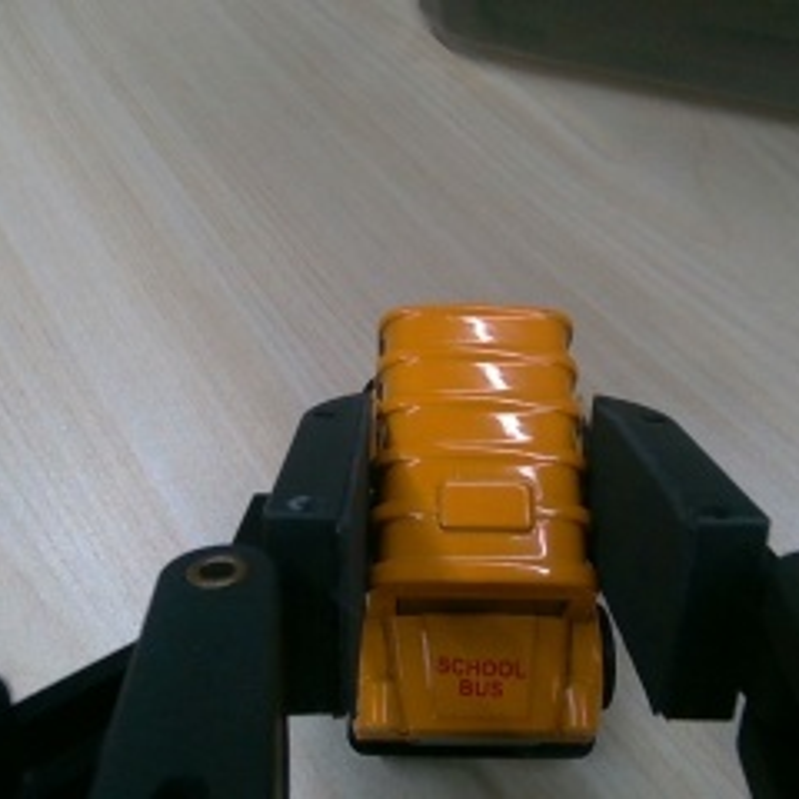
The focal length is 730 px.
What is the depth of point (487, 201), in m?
0.165
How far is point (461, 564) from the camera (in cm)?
8.6
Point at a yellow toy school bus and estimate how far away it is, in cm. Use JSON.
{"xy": [481, 634], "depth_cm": 8.6}
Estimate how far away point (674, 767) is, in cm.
11.2
